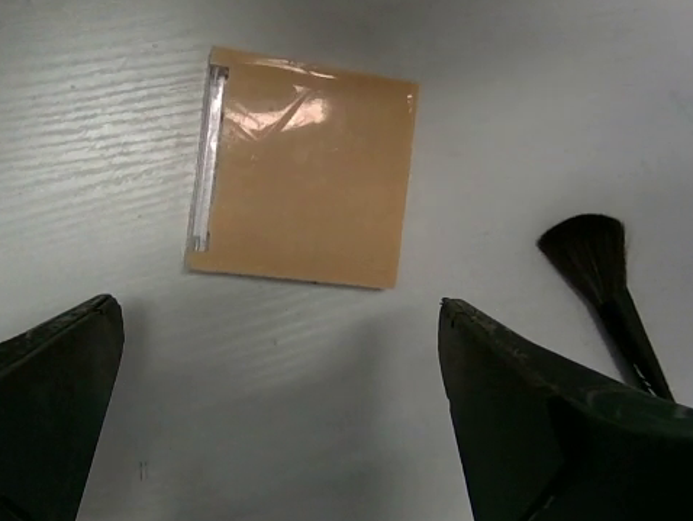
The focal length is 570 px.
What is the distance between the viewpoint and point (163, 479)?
178 mm

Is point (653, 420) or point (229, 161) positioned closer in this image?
point (653, 420)

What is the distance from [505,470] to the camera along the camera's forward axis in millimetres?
104

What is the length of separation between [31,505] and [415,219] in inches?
5.49

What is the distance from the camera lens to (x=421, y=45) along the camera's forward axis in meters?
0.193

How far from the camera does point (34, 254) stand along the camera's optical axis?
0.534 feet

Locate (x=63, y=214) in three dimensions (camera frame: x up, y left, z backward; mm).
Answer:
(14, 85, -164)

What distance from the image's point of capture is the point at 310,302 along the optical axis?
188mm

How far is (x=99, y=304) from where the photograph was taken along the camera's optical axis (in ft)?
0.438

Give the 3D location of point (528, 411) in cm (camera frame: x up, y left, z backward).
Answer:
(-2.4, -2.8, -9.3)

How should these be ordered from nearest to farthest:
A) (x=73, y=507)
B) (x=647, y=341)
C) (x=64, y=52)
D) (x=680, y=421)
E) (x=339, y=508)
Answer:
(x=680, y=421), (x=73, y=507), (x=64, y=52), (x=339, y=508), (x=647, y=341)

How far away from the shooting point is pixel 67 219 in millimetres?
165

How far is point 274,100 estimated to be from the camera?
0.171 metres

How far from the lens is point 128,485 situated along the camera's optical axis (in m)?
0.175

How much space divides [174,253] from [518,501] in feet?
0.394

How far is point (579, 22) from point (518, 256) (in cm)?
8.7

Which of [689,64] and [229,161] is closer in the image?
[229,161]

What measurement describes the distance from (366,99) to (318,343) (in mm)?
80

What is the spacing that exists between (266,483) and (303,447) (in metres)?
0.017

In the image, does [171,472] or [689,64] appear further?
[689,64]

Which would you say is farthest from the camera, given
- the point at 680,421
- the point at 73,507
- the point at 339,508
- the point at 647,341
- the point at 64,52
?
the point at 647,341

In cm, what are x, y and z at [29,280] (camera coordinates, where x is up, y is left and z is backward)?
(-0.6, 9.5, -16.3)

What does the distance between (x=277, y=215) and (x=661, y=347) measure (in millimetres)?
160
